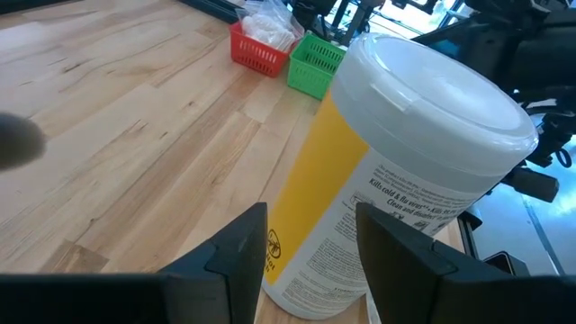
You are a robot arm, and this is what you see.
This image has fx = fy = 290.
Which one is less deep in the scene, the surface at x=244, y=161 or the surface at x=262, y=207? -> Between the surface at x=244, y=161 and the surface at x=262, y=207, the one that comes first in depth is the surface at x=262, y=207.
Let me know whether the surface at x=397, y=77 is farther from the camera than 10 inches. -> nope
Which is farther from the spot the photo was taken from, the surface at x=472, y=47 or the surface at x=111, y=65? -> As for the surface at x=472, y=47 and the surface at x=111, y=65, the farther away is the surface at x=111, y=65.
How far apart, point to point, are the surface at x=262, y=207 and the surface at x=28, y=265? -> A straight line from the surface at x=262, y=207 to the surface at x=28, y=265 would be 9.0 inches long.
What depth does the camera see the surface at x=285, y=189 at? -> The distance from the camera to the surface at x=285, y=189 comes out to 8.5 inches.
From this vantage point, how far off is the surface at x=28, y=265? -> The surface at x=28, y=265 sits 8.5 inches from the camera.
